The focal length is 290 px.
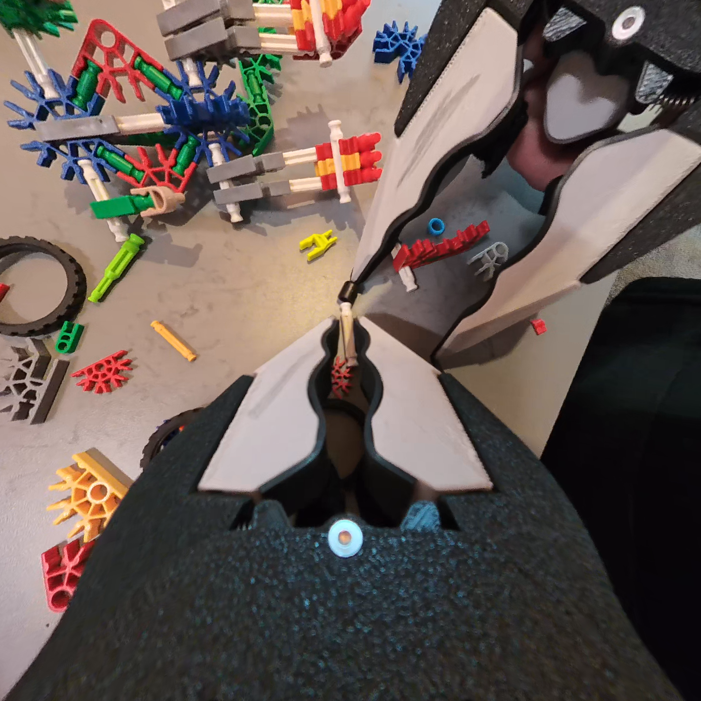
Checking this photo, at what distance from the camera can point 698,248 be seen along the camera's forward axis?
1471 mm

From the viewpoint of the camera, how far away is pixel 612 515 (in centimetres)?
13.2

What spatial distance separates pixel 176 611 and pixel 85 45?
18.5cm

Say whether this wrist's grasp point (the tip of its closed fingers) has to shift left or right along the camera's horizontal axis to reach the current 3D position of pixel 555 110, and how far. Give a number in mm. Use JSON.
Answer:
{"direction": "right", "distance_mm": 73}

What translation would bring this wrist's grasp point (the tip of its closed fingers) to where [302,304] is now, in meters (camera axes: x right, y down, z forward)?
(-0.025, -0.009, 0.003)

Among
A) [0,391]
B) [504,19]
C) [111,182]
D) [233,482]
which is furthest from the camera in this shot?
[111,182]

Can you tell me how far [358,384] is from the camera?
15.2 cm

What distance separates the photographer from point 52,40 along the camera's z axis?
0.507ft

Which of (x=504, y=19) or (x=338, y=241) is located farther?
(x=338, y=241)

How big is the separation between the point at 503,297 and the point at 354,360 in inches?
2.83

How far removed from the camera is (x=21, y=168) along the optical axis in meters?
0.143

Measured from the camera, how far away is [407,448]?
0.072m

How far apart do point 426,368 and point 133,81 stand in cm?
16.2

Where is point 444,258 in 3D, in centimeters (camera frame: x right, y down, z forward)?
(5.4, -5.3, 17.0)

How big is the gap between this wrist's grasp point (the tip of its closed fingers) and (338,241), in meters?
0.047

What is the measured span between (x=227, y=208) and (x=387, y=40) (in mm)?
148

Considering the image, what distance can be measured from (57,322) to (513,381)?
0.227 metres

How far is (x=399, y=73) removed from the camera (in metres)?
0.180

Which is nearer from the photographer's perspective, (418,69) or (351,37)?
(418,69)

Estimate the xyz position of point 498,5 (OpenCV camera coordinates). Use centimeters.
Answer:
(4.4, -10.2, 8.7)

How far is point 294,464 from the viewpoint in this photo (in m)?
0.068

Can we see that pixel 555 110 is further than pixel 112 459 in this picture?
No

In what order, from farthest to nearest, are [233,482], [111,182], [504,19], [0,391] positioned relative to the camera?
[111,182], [0,391], [504,19], [233,482]

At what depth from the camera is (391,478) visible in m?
0.069

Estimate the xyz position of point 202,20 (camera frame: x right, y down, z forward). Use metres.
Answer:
(-0.057, -0.126, 0.113)

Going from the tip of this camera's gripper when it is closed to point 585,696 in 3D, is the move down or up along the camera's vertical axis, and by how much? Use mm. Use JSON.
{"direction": "down", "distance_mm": 58}

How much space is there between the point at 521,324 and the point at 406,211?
0.331 ft
